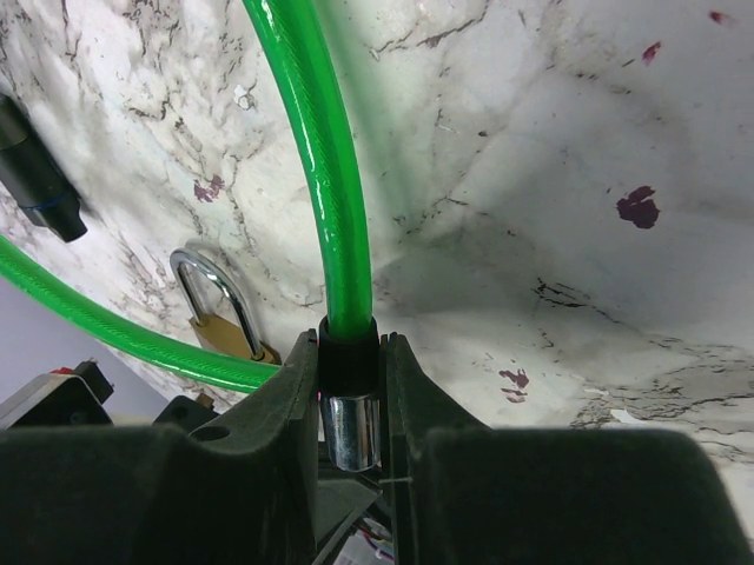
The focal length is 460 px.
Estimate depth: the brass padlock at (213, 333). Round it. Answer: Roughly 10in.
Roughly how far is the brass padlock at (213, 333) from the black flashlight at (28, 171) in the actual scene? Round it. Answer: Roughly 5in.
